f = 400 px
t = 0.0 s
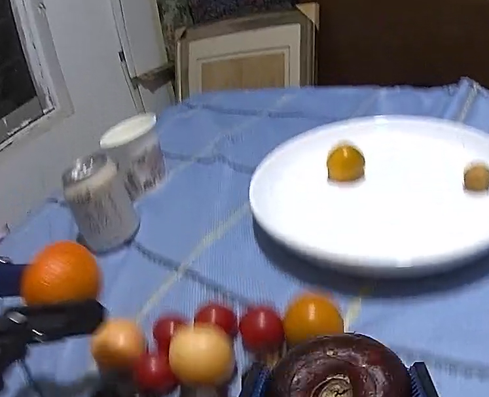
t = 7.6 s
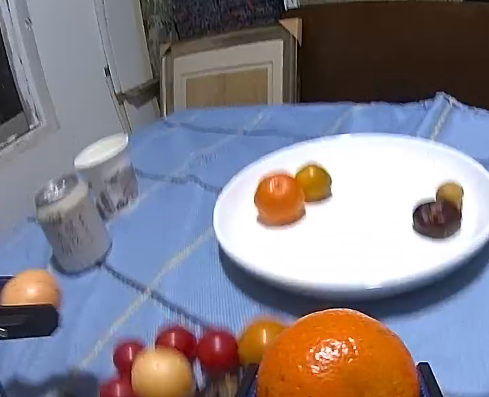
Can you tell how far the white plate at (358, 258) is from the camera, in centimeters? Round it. roughly 31 cm
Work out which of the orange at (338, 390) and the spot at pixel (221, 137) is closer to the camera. the orange at (338, 390)
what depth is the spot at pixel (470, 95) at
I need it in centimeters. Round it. roughly 112 cm
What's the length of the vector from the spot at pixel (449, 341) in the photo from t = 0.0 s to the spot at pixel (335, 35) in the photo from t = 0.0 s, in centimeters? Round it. roughly 130 cm
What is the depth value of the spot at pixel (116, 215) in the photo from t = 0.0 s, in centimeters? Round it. roughly 40 cm
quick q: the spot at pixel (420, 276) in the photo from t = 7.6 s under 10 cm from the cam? no
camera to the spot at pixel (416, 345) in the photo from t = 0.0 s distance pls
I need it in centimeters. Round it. roughly 22 cm
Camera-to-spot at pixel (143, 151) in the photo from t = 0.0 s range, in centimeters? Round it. roughly 47 cm
